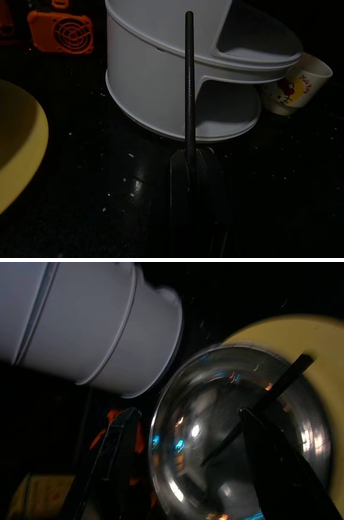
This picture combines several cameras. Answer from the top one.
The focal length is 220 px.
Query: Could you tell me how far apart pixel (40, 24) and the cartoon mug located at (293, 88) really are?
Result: About 36.2 centimetres.
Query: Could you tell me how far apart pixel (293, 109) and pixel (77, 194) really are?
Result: About 32.6 centimetres.
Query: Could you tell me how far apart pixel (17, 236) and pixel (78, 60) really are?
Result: About 24.8 centimetres.
